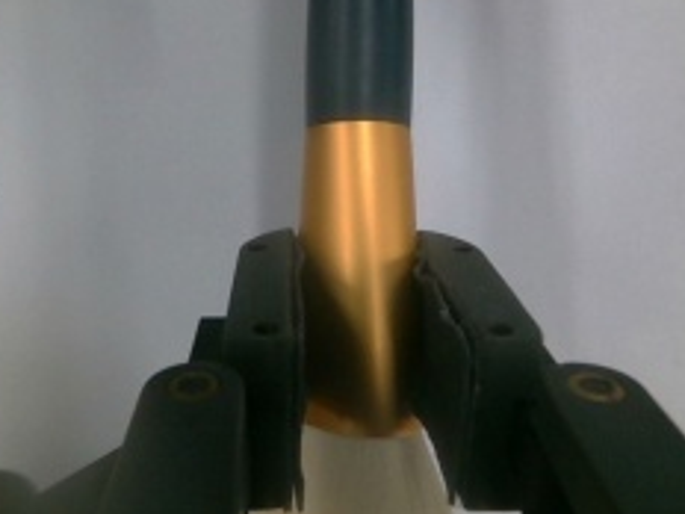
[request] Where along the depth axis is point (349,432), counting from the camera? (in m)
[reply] 0.080 m, roughly.
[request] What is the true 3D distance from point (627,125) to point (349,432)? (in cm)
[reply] About 12.2 cm.
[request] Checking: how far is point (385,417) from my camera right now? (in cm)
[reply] Around 8.0 cm.
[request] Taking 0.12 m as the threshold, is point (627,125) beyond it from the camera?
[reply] Yes.
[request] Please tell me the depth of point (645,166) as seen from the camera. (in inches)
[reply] I'd say 6.4 in.
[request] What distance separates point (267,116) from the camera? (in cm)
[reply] About 16.6 cm.
